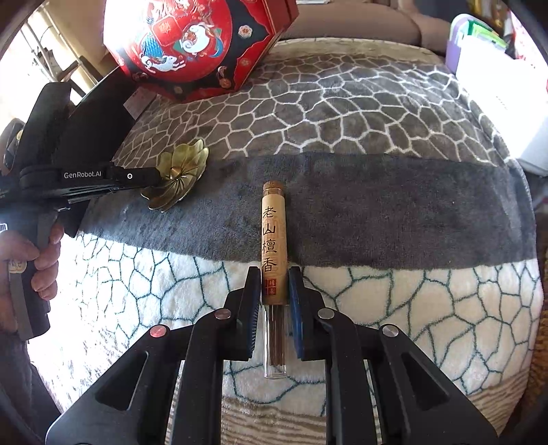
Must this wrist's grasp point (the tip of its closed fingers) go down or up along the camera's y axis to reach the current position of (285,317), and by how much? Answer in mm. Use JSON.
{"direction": "down", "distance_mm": 18}

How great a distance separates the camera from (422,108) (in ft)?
0.53

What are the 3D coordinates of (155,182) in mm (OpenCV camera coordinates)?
(-116, -37, 183)

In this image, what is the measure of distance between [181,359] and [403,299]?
0.12m

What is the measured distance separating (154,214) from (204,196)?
0.189ft

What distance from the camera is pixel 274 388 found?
96mm

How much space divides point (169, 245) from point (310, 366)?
0.14 meters

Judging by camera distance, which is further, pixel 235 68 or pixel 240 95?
pixel 240 95

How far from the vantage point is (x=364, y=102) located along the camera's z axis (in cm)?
17.9

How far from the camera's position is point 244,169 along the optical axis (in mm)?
175

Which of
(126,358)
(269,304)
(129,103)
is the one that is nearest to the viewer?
(126,358)

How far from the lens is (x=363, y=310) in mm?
105

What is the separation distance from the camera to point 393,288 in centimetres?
10.6

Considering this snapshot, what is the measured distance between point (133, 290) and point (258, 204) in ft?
0.44

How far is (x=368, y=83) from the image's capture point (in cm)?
19.4

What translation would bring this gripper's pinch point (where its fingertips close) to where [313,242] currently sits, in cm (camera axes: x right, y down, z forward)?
(2.4, -2.2, 0.2)

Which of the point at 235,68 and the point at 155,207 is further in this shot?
the point at 235,68

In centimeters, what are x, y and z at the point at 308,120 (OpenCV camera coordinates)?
(3.4, -9.5, 18.3)

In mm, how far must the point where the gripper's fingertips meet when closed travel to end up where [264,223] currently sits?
35

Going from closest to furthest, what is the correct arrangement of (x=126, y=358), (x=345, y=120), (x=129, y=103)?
(x=126, y=358) → (x=345, y=120) → (x=129, y=103)

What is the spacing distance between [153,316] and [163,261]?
0.05m

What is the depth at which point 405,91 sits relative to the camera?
0.18 metres

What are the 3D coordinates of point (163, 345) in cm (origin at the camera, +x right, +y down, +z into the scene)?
(-3.9, 4.4, 5.8)

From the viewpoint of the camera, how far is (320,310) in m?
0.08

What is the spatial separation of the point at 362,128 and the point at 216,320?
0.18m

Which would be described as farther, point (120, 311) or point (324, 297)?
point (120, 311)

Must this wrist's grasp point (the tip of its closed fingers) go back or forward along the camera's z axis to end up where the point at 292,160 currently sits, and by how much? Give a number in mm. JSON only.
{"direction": "forward", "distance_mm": 37}
